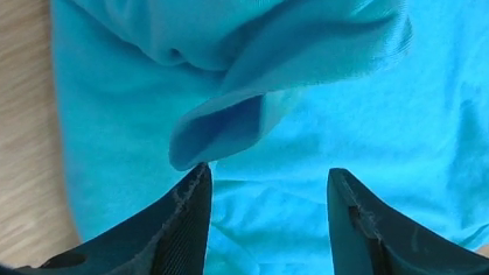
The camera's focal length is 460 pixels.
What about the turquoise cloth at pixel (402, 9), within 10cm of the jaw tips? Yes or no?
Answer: yes
